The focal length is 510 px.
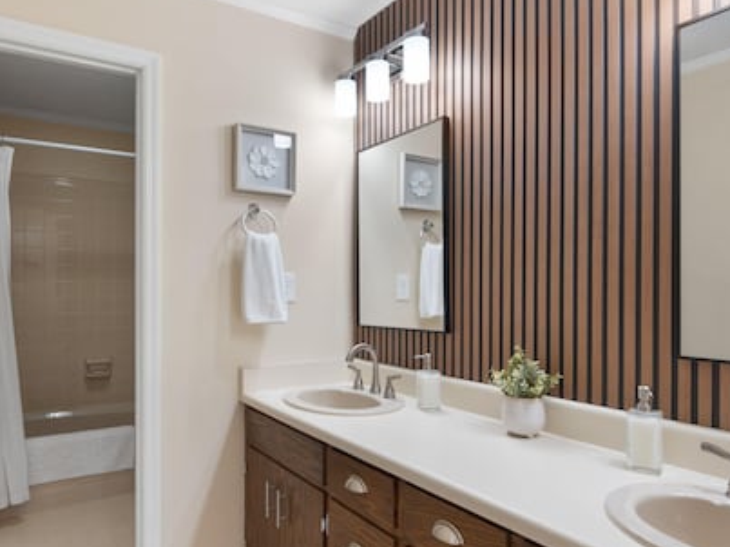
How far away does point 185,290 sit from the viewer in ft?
6.62

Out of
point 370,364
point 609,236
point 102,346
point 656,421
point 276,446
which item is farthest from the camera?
point 102,346

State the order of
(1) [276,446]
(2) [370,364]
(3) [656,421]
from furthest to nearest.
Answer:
1. (2) [370,364]
2. (1) [276,446]
3. (3) [656,421]

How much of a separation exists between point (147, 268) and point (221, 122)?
2.25 ft

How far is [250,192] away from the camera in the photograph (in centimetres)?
218

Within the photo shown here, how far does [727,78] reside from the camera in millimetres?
1281

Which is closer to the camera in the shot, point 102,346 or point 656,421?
point 656,421

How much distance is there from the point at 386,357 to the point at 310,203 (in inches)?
30.4

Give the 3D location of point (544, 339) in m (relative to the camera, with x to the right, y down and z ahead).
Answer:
(0.56, 0.21, 1.64)

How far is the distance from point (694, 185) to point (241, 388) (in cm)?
169

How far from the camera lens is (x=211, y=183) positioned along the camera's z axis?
82.4 inches

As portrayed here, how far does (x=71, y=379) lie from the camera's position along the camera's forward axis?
11.6 feet

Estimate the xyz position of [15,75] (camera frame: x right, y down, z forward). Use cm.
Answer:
(-191, -108, 277)

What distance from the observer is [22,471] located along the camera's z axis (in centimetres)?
256

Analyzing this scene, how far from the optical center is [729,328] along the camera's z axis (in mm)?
1236

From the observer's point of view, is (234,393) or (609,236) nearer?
(609,236)

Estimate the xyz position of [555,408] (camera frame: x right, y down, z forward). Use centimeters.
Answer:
(57, 41, 156)

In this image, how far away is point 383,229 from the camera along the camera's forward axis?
229 centimetres

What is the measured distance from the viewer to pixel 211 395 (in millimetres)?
2055

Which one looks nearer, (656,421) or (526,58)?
(656,421)

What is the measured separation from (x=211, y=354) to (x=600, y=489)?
1.49 metres

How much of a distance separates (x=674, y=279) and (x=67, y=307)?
3.65 meters

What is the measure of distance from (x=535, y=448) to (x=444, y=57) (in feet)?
4.79
